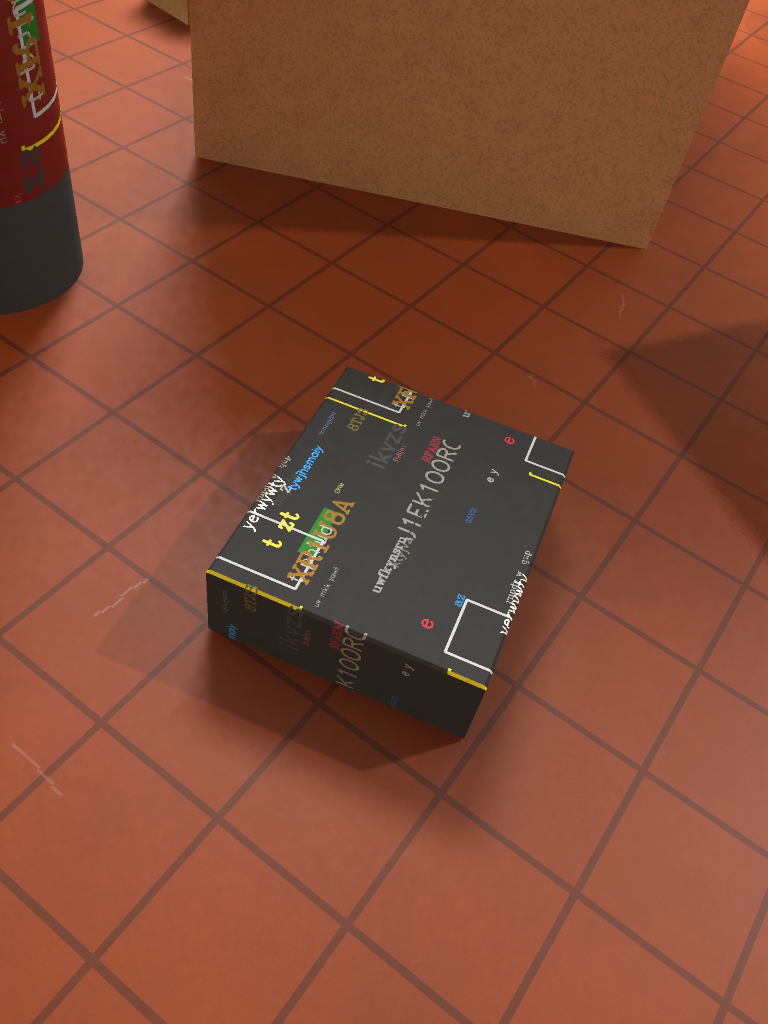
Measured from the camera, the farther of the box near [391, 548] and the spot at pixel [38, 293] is the spot at pixel [38, 293].
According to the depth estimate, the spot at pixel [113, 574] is 245 mm from the camera.
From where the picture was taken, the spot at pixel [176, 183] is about 370 mm away.
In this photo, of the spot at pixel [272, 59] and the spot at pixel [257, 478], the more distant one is the spot at pixel [272, 59].
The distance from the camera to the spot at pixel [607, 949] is 199 mm.
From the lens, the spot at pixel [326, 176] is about 382 mm away.
